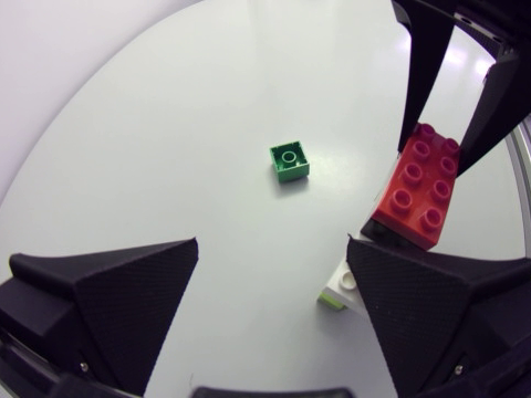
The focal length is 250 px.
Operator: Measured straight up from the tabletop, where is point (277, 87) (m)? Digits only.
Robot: 0.000
